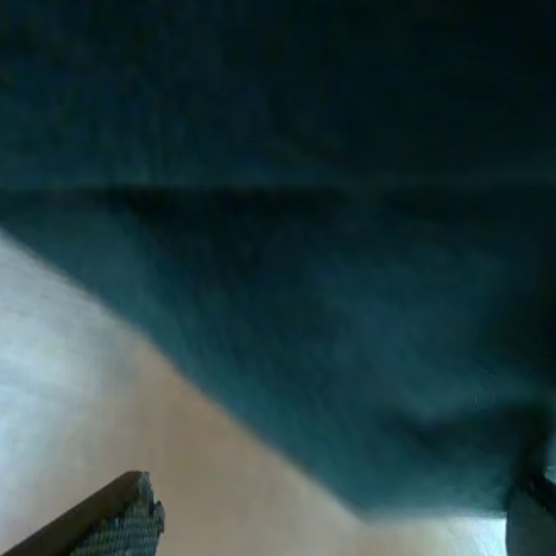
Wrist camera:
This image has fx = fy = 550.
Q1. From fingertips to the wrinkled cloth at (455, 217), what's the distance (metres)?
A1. 0.053 m

